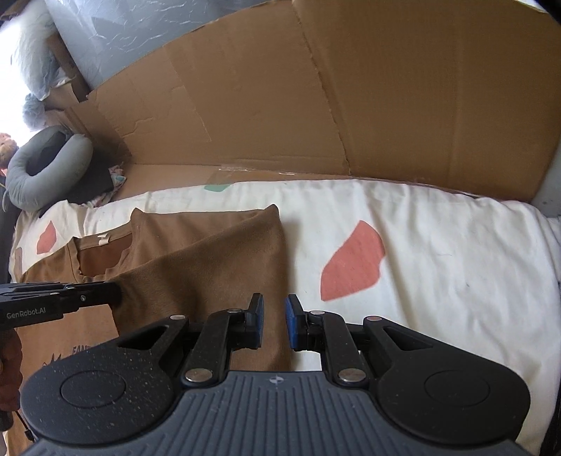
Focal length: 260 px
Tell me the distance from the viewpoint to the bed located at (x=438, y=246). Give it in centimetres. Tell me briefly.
It's about 19.4 cm away.

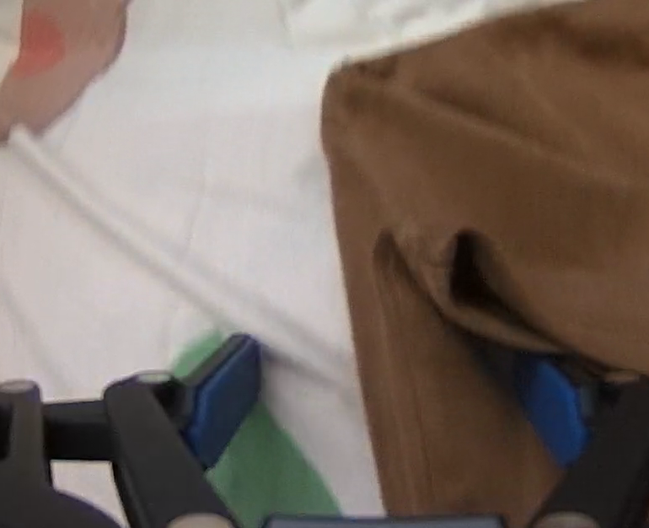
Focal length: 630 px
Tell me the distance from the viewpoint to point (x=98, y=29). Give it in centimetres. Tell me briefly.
It's about 23.3 cm away.

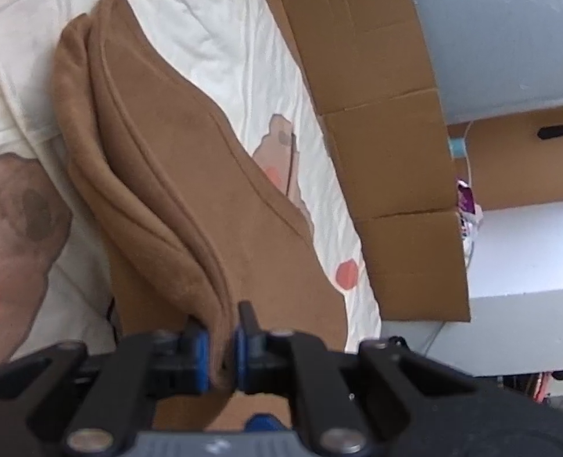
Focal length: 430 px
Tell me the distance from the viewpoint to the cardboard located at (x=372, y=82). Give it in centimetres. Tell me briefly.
It's about 66.5 cm away.

